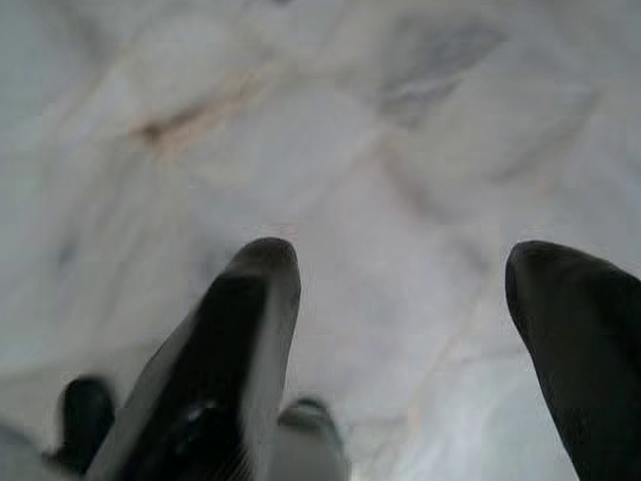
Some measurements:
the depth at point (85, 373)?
60.4 centimetres.
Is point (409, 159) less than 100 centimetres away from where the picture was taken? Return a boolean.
True
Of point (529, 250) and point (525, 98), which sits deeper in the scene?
Point (525, 98).
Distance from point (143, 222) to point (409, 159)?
39.8 centimetres.
